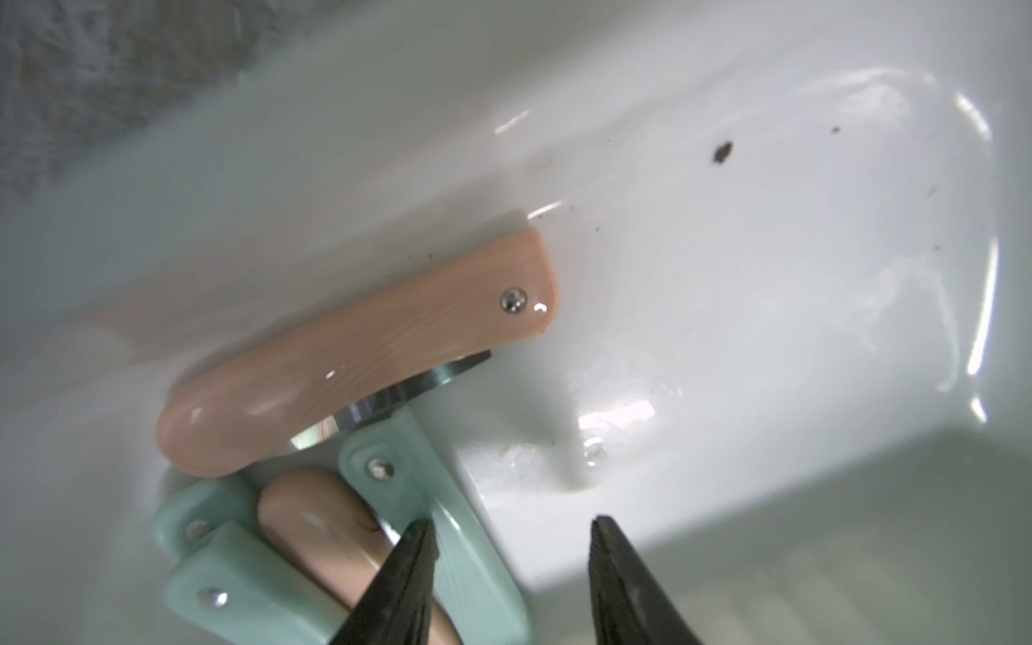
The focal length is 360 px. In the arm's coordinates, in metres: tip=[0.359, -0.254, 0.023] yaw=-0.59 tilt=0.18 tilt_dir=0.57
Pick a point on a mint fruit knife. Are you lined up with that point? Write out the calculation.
Mint fruit knife: at (474, 570)
Going straight down, the gripper lands at: (506, 500)
Gap right in the picture ~ -0.010 m
Gap up in the picture ~ -0.015 m
Picture right, in the arm's axes = (cos(yaw), sin(yaw)) = (cos(-0.59), sin(-0.59)) = (0.831, -0.556)
Picture up, in the arm's axes = (-sin(yaw), cos(yaw)) = (0.556, 0.831)
Move = gap right * picture right + gap up * picture up = -0.010 * (0.831, -0.556) + (-0.015) * (0.556, 0.831) = (-0.017, -0.007) m
Goal = tip + move = (0.359, -0.254) + (-0.017, -0.007) = (0.342, -0.261) m
Distance to move = sqrt((-0.017)**2 + (-0.007)**2) = 0.018 m
Lined up (within 0.02 m)? 0.018 < 0.02, so yes
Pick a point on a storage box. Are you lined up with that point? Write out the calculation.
Storage box: at (726, 252)
Going straight down, the gripper lands at: (506, 500)
Gap right in the picture ~ 0.053 m
Gap up in the picture ~ 0.067 m
Picture right, in the arm's axes = (cos(yaw), sin(yaw)) = (cos(-0.59), sin(-0.59)) = (0.831, -0.556)
Picture up, in the arm's axes = (-sin(yaw), cos(yaw)) = (0.556, 0.831)
Move = gap right * picture right + gap up * picture up = 0.053 * (0.831, -0.556) + 0.067 * (0.556, 0.831) = (0.081, 0.026) m
Goal = tip + move = (0.359, -0.254) + (0.081, 0.026) = (0.440, -0.228) m
Distance to move = sqrt(0.081**2 + 0.026**2) = 0.085 m
Lined up (within 0.02 m)? 0.085 >= 0.02, so no
